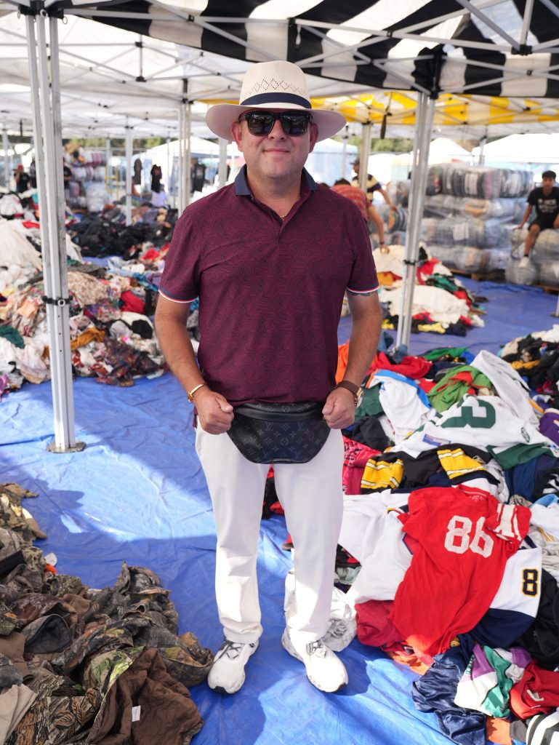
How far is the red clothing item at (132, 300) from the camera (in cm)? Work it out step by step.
Endpoints: (120, 302), (144, 302)
Physical size ≈ 27.6 cm
Size in pixels = 144 - 120 = 24 px
Focal length ≈ 630 px
Depth = focal length * physical size / size in pixels = 630 * 27.6 / 24 = 724.5 cm
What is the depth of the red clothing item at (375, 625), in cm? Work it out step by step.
Endpoints: (382, 600), (382, 649)
Physical size ≈ 21.8 cm
Size in pixels = 649 - 600 = 49 px
Depth = focal length * physical size / size in pixels = 630 * 21.8 / 49 = 280.3 cm
